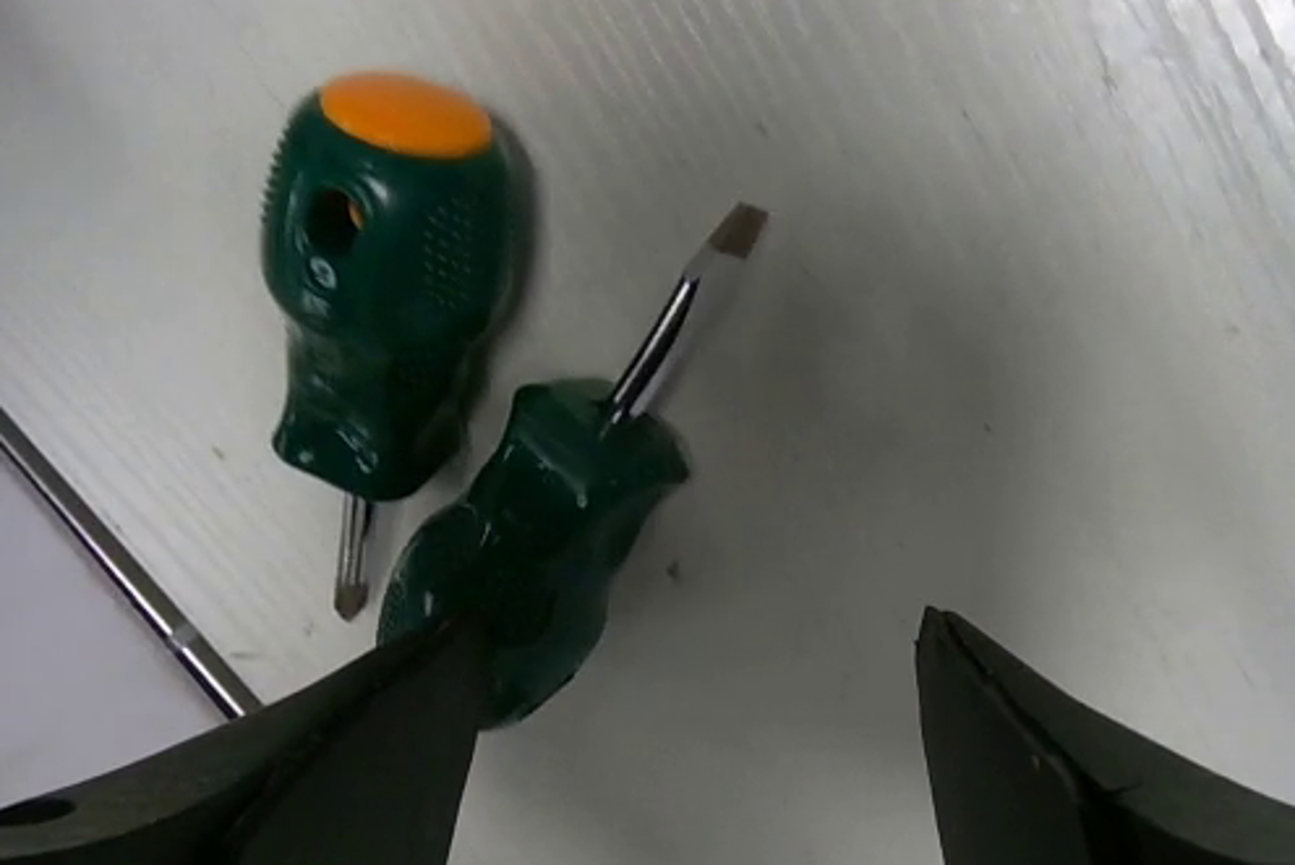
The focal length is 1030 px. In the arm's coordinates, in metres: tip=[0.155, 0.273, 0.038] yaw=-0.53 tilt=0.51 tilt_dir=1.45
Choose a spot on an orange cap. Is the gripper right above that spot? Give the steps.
Orange cap: at (408, 116)
Where the gripper would land: (741, 551)
Gap right in the picture: about -0.038 m
Gap up in the picture: about 0.069 m
Picture right, in the arm's axes = (cos(yaw), sin(yaw)) = (cos(-0.53), sin(-0.53)) = (0.863, -0.506)
Picture up, in the arm's axes = (-sin(yaw), cos(yaw)) = (0.506, 0.863)
Move = gap right * picture right + gap up * picture up = -0.038 * (0.863, -0.506) + 0.069 * (0.506, 0.863) = (0.002, 0.079) m
Goal = tip + move = (0.155, 0.273) + (0.002, 0.079) = (0.157, 0.352) m
Distance to move = sqrt(0.002^2 + 0.079^2) = 0.079 m
Lined up (within 0.02 m)? 0.079 >= 0.02, so no
